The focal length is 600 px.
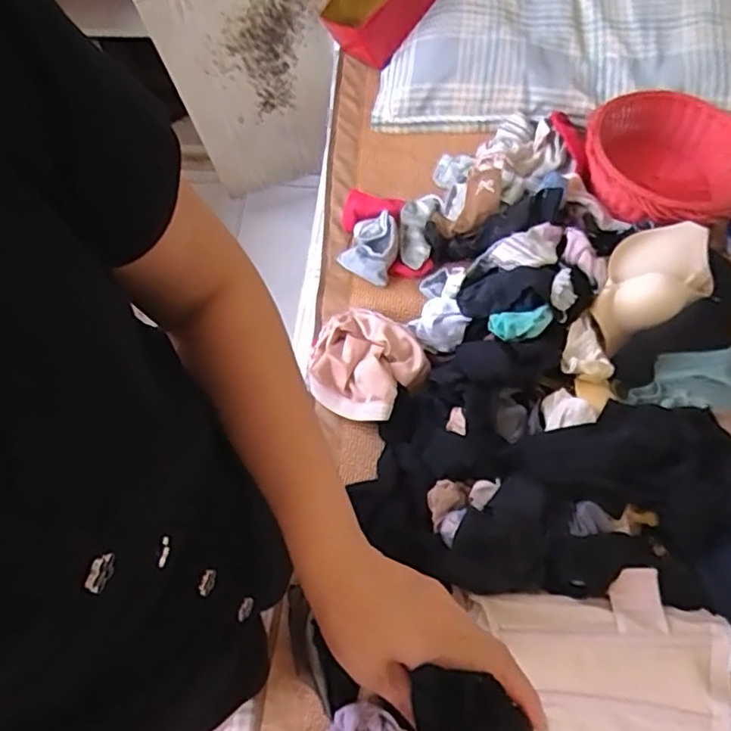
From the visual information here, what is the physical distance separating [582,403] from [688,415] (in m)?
0.14

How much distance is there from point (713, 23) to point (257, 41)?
0.84 meters

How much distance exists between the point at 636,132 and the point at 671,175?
105 mm

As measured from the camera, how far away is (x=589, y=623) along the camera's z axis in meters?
0.69

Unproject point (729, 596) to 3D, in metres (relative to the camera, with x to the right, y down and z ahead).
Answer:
(0.430, 0.273, 0.710)

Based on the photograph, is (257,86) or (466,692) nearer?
(466,692)

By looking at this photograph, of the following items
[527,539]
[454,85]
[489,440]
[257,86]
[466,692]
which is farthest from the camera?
[257,86]

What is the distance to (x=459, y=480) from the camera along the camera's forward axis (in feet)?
2.63

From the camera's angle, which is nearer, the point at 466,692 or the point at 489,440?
the point at 466,692

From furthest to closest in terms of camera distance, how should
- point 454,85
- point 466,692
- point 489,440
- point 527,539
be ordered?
point 454,85 → point 489,440 → point 527,539 → point 466,692

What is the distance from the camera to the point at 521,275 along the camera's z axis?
87.3 centimetres

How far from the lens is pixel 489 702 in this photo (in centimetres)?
32.7

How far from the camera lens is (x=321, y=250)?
104.6cm

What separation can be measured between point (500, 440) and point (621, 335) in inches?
10.86

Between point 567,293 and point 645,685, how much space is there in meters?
0.49

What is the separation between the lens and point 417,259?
3.229 ft

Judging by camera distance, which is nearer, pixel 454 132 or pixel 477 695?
pixel 477 695

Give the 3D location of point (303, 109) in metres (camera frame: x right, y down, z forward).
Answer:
(-0.141, -0.584, 1.370)

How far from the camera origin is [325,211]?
1.07 m

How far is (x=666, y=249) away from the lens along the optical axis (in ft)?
2.88

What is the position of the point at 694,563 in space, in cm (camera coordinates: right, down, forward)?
(40.1, 24.1, 73.3)

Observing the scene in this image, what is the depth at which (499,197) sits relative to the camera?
3.162 feet

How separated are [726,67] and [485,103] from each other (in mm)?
428
